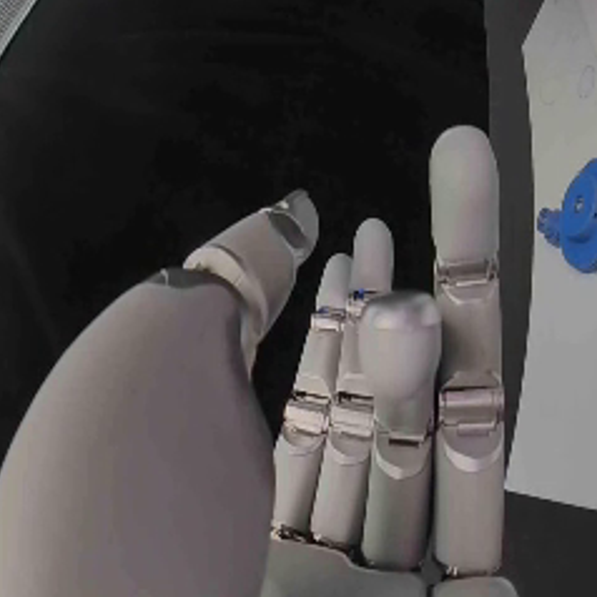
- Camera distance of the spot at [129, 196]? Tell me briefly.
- Relative to the camera, the spot at [129, 196] sits at a depth of 668 mm.
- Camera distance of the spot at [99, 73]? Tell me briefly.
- Relative to the camera, the spot at [99, 73] sits at a depth of 800 mm.
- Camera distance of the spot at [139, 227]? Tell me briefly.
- Relative to the camera, the spot at [139, 227] sits at a depth of 645 mm.
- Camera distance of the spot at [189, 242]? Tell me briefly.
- Relative to the camera, the spot at [189, 242] sits at a depth of 620 mm.
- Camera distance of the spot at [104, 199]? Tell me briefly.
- Relative to the camera, the spot at [104, 199] sits at a depth of 678 mm.
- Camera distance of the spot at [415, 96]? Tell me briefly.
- Relative to the camera, the spot at [415, 96] sits at a depth of 664 mm.
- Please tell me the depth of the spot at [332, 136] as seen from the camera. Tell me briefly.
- From the viewpoint of this photo, the spot at [332, 136] is 644 mm away.
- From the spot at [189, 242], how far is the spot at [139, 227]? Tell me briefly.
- As the crow flies, the spot at [189, 242] to the spot at [139, 227] is 127 mm.
